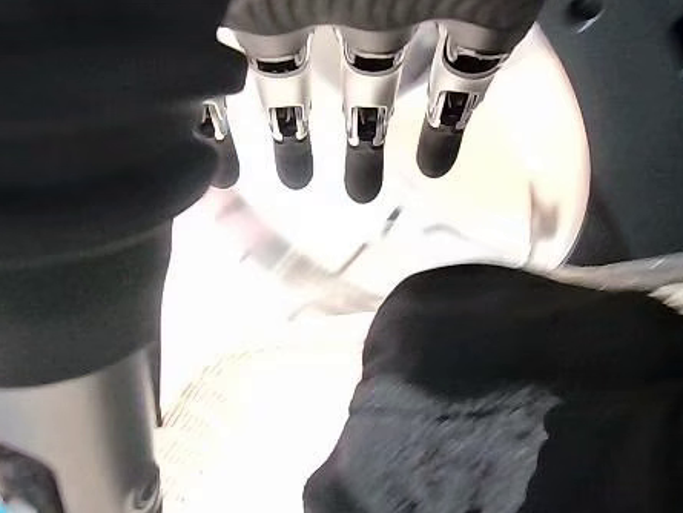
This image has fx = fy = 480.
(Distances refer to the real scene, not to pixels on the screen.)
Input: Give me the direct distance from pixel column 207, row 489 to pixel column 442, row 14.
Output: 0.367 meters.
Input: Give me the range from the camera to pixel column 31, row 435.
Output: 0.066 meters.
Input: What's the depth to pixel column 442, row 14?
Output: 0.081 meters.
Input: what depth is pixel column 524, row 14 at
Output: 0.086 meters.
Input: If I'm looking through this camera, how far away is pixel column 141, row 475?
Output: 0.079 meters.
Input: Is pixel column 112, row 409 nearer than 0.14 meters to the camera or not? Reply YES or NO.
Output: YES.
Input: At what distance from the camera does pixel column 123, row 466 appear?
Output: 0.075 meters.
